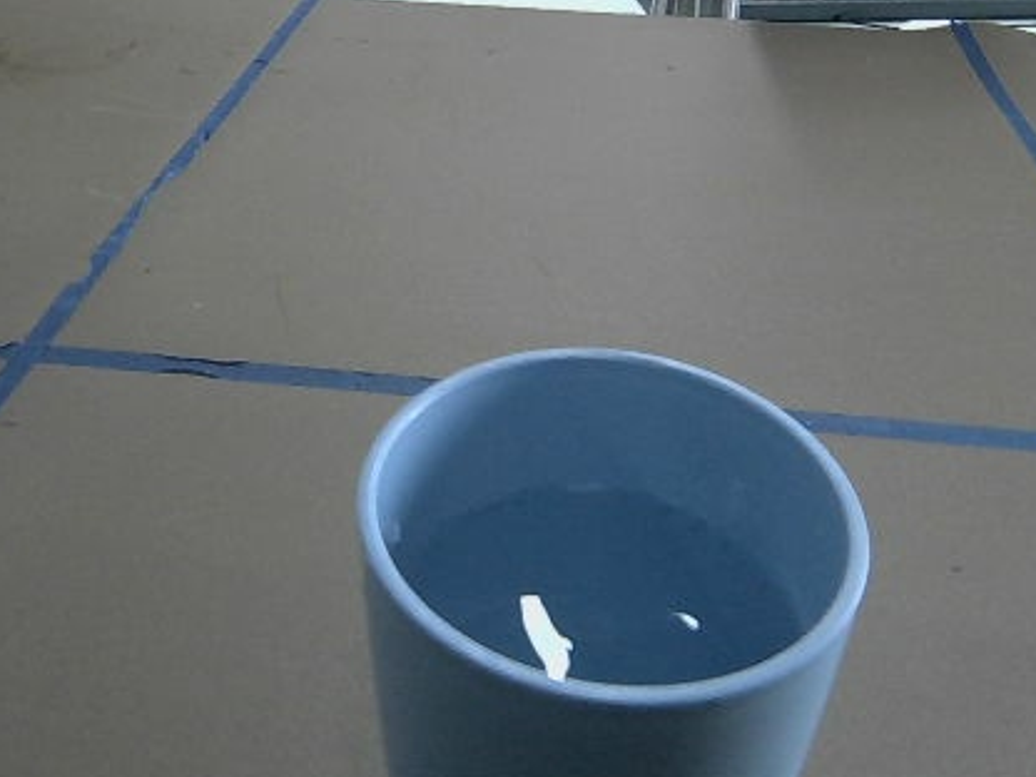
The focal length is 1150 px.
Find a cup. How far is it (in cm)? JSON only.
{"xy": [613, 554], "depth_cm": 21.9}
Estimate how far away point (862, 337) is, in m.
0.413
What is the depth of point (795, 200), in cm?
50.6
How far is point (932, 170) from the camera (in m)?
0.535
